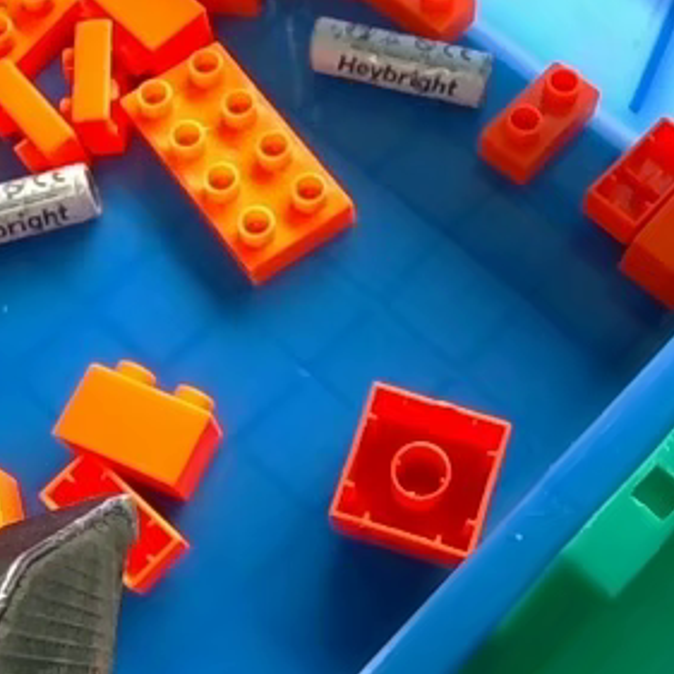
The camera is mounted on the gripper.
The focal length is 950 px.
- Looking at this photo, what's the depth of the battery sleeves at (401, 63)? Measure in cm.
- ~23.6cm
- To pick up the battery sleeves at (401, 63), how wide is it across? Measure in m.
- ~0.014m
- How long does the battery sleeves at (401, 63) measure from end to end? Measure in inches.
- ~1.8in
